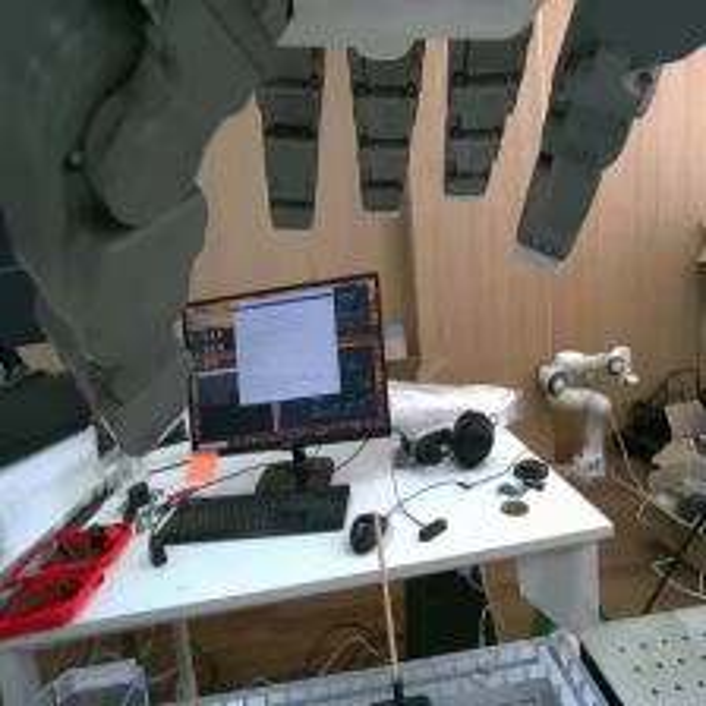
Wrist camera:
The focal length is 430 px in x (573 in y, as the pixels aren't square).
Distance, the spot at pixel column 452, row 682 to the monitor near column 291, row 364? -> ~2.5ft
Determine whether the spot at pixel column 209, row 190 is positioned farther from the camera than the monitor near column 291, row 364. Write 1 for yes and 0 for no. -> 1
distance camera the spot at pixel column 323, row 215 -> ~8.9ft
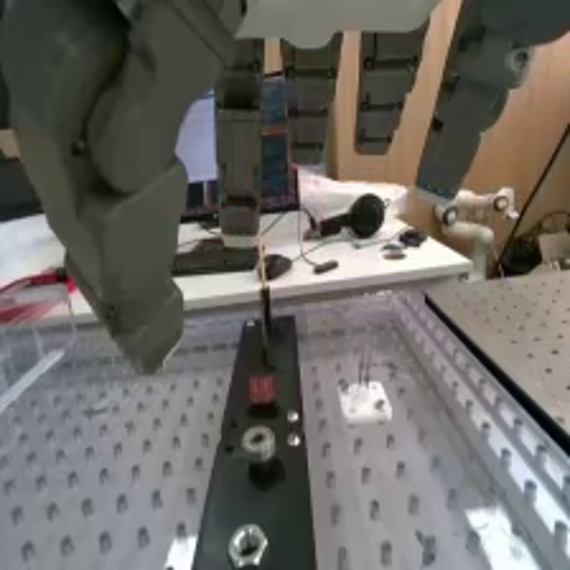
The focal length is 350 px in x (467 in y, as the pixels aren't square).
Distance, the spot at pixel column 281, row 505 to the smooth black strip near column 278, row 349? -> ~0.6ft
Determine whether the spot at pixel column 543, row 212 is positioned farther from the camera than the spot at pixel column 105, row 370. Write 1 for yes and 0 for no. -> 1
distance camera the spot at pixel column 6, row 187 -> ~3.8ft
